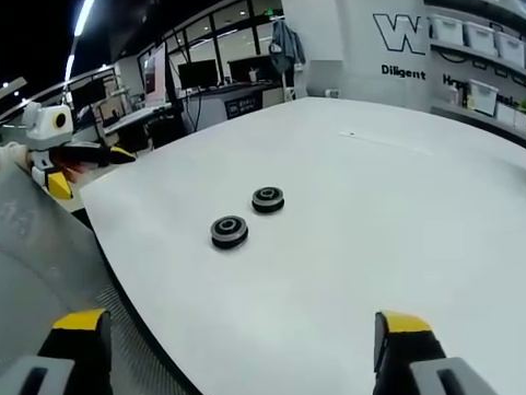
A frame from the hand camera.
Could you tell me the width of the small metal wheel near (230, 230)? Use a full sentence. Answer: The small metal wheel near (230, 230) is roughly 1.6 inches across.
